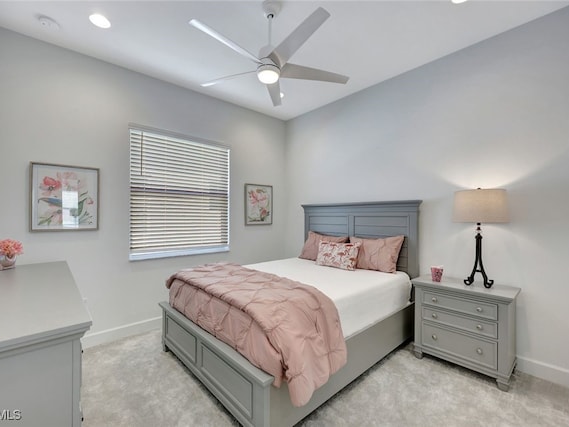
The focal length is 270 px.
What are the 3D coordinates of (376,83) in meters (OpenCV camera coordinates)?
(1.16, -1.66, 3.49)

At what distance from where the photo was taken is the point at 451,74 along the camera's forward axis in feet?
9.54

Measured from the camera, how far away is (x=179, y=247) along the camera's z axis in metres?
3.49

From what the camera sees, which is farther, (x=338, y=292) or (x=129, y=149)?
(x=129, y=149)

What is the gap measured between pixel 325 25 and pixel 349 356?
9.10 feet

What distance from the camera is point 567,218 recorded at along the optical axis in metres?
2.31

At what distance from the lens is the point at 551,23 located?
238cm

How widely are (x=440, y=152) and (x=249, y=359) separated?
2.81m

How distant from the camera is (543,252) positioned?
2.41 metres

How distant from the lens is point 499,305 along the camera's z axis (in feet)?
7.40

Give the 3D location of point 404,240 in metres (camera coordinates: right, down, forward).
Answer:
(1.38, 0.31, 3.18)

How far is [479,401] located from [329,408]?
113 cm

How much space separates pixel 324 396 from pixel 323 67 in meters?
3.13

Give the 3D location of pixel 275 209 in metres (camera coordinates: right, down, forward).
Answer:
(-0.16, -0.07, 4.58)

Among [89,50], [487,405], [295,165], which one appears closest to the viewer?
[487,405]

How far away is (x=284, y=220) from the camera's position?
476 cm

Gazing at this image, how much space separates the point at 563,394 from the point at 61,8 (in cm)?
497

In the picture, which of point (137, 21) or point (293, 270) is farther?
point (293, 270)

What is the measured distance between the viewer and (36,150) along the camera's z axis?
96.1 inches

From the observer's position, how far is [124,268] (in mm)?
2990

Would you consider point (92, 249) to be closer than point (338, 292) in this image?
No

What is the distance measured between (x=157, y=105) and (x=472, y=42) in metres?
3.44

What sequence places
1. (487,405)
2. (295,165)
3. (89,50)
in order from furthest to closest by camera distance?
(295,165), (89,50), (487,405)
